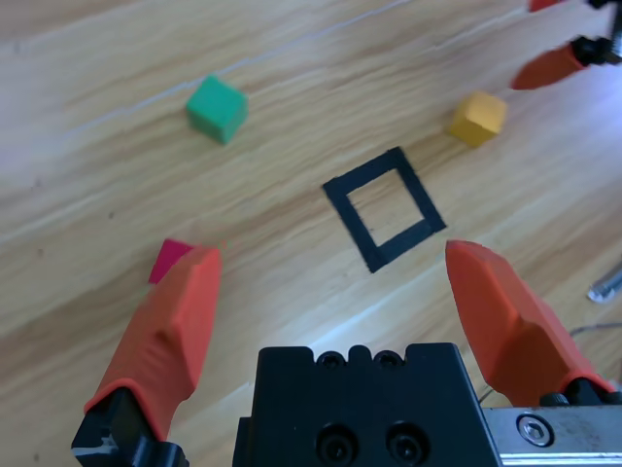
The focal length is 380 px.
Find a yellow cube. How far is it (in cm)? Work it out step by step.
Pixel: (480, 114)
Endpoints: (457, 108), (501, 130)
Size in the image = sqrt((501 - 457)^2 + (130 - 108)^2) = 49 px
Physical size ≈ 5.1 cm
Distance = focal length * physical size / size in the image = 380 * 5.1 / 49 = 39.6 cm
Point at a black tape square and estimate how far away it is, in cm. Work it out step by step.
Pixel: (376, 257)
Endpoints: (360, 166), (408, 249)
Size in the image = sqrt((408 - 360)^2 + (249 - 166)^2) = 96 px
Physical size ≈ 10.0 cm
Distance = focal length * physical size / size in the image = 380 * 10.0 / 96 = 39.6 cm
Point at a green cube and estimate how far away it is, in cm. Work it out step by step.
Pixel: (217, 109)
Endpoints: (193, 95), (241, 124)
Size in the image = sqrt((241 - 193)^2 + (124 - 95)^2) = 56 px
Physical size ≈ 5.1 cm
Distance = focal length * physical size / size in the image = 380 * 5.1 / 56 = 34.6 cm
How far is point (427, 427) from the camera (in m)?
0.067
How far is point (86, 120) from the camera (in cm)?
35.9
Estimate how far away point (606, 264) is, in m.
0.440
